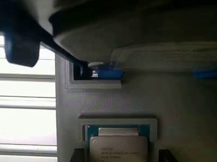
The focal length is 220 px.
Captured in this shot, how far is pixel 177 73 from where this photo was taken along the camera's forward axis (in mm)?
163

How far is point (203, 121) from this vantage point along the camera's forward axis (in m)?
0.165

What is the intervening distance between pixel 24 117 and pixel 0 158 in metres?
0.041

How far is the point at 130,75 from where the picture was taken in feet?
0.536

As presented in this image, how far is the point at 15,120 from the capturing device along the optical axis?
0.171 meters

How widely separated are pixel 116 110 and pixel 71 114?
3.4cm

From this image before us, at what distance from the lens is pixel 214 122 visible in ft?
0.540

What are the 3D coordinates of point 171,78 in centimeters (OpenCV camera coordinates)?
(4.7, -0.2, 16.4)

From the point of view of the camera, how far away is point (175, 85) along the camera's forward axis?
6.45 inches

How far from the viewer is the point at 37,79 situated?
16.9cm

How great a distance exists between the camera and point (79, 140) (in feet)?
0.509

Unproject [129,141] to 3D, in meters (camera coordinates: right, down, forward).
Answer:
(0.015, 0.043, 0.152)

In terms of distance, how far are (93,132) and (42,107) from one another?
0.047 m

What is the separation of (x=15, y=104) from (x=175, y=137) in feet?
0.422

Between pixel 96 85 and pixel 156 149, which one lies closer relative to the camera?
pixel 96 85

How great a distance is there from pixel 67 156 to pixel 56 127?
24 mm

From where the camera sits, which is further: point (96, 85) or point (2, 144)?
point (2, 144)

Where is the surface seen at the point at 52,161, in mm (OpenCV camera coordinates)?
(-46, 66, 171)

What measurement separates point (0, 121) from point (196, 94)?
0.156 metres

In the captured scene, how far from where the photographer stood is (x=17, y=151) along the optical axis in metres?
0.173
